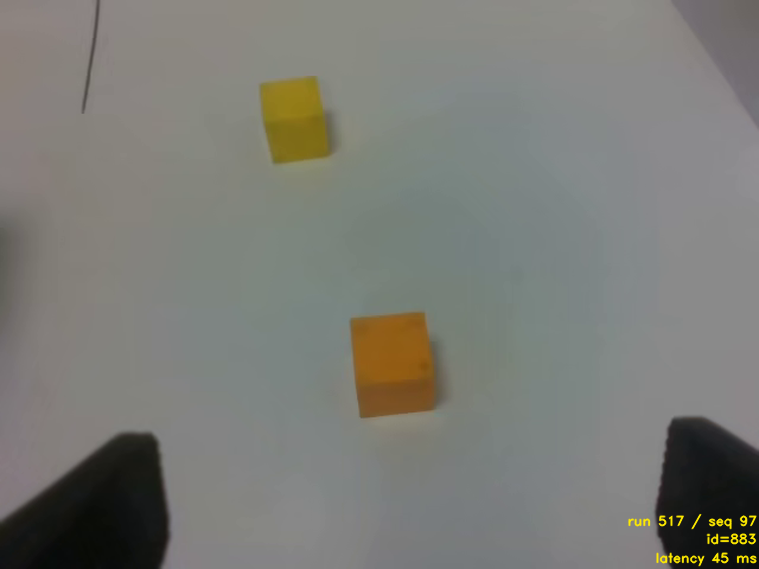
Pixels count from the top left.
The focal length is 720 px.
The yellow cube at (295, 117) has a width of 40 mm.
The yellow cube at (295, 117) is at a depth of 469 mm.
